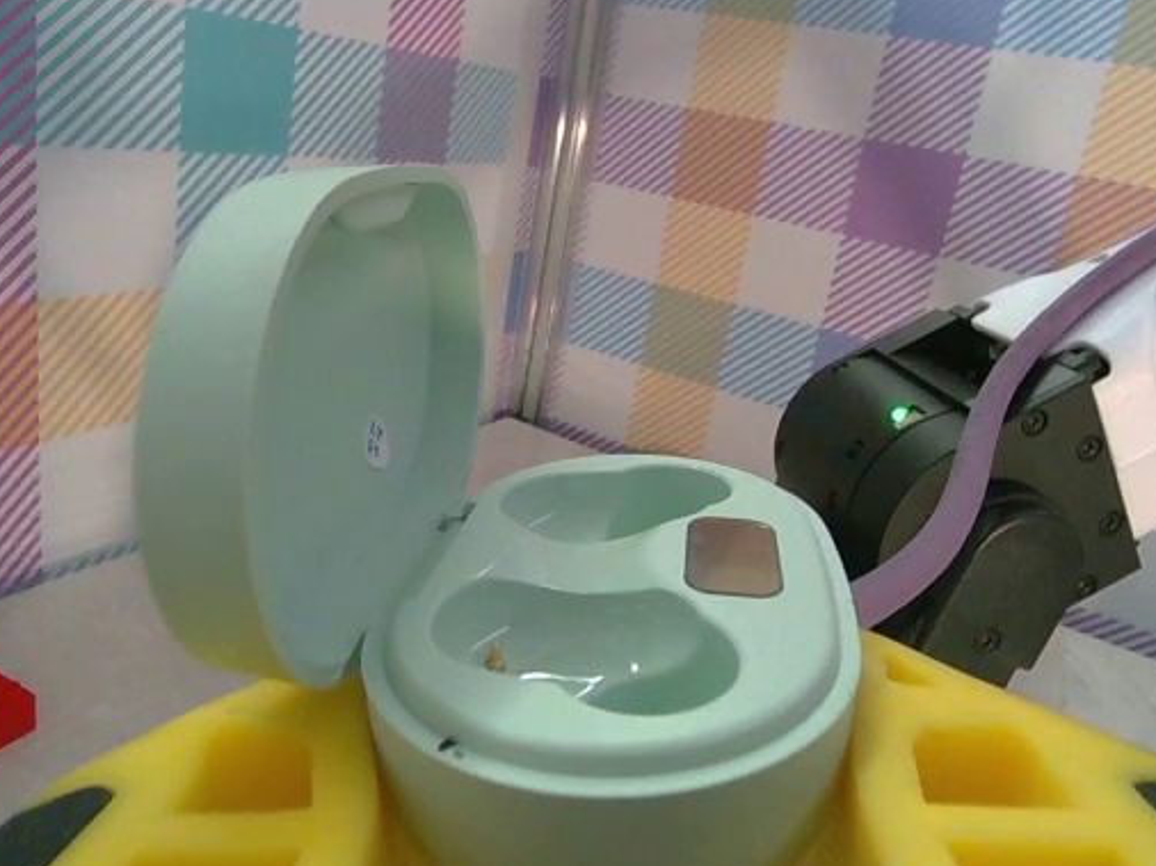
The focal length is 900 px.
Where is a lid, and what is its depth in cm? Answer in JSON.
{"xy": [311, 389], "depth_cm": 7.6}
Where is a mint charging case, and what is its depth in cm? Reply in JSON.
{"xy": [606, 652], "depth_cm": 7.3}
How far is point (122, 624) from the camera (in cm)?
50.6
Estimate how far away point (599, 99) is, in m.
0.915
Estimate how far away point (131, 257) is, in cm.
55.4
